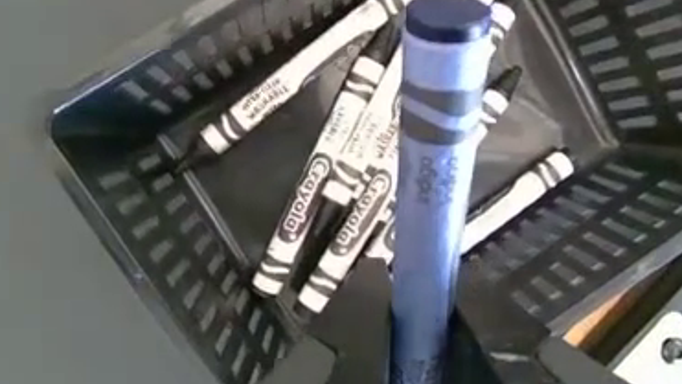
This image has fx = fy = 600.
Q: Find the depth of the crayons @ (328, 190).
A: about 7.3 inches
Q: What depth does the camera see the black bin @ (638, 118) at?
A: about 7.5 inches
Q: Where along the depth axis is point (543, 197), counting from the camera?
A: about 7.9 inches
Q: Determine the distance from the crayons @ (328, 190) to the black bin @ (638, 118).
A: about 4.1 inches
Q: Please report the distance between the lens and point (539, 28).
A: about 7.8 inches
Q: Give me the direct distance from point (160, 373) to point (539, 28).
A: about 6.7 inches
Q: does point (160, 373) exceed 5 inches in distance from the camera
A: yes
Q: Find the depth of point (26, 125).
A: about 7.3 inches
